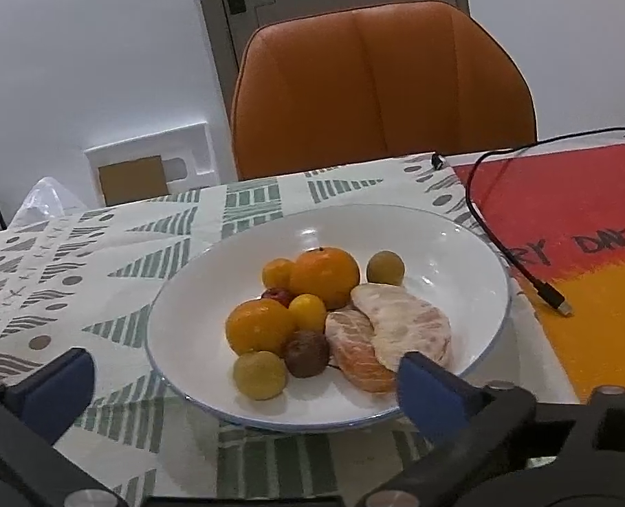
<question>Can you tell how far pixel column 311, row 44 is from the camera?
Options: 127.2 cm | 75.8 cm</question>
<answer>75.8 cm</answer>
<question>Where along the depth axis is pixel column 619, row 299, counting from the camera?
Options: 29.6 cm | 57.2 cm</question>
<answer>29.6 cm</answer>
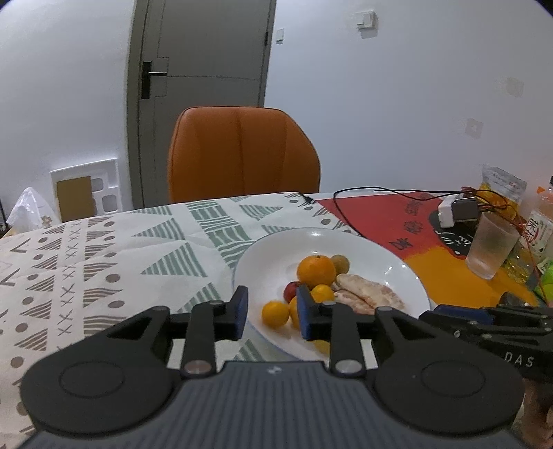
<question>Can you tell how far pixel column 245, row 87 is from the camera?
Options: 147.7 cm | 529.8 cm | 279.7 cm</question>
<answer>147.7 cm</answer>
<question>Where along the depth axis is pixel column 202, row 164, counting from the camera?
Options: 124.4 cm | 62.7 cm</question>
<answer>62.7 cm</answer>
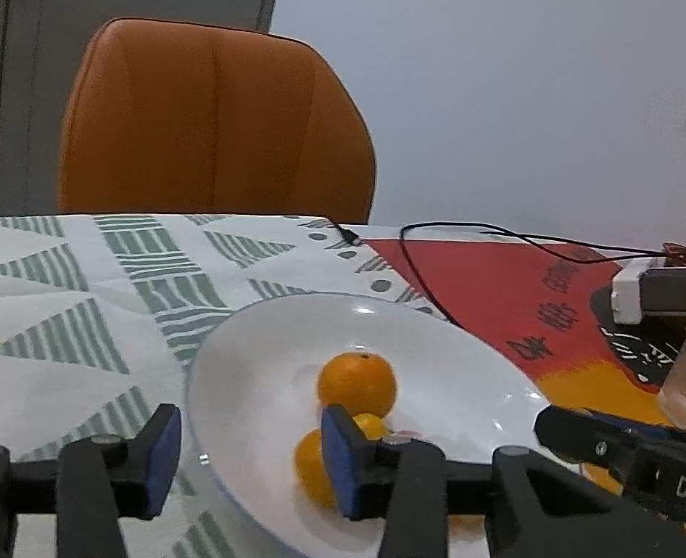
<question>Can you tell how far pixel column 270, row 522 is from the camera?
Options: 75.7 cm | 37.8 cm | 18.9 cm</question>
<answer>18.9 cm</answer>
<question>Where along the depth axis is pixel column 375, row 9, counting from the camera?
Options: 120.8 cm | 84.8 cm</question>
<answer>120.8 cm</answer>
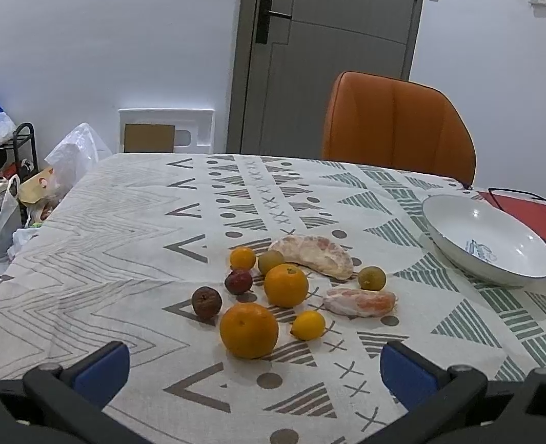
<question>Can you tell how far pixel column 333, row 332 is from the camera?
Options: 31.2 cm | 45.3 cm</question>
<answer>31.2 cm</answer>
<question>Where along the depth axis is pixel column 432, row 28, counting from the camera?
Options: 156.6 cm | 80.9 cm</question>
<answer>156.6 cm</answer>
